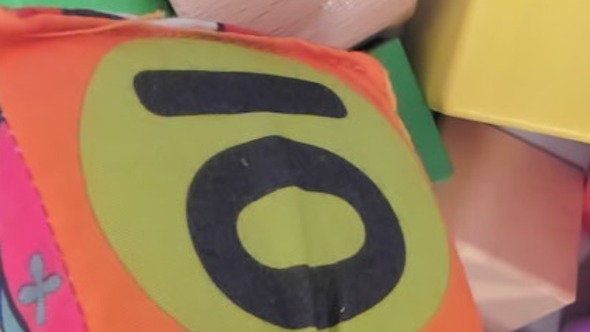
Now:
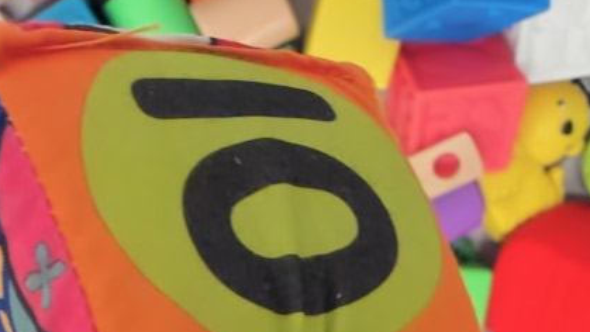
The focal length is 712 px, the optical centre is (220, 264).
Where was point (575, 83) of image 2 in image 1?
out of view
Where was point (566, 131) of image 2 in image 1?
out of view
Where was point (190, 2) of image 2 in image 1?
out of view
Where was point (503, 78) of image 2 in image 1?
out of view
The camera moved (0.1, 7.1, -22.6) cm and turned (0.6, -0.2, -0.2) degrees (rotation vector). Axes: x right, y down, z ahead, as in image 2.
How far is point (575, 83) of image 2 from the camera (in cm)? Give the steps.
In image 1: out of view, so can't triangulate
Estimated depth ~ 39.9 cm
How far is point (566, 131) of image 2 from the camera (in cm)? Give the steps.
In image 1: out of view, so can't triangulate
Estimated depth ~ 39.1 cm
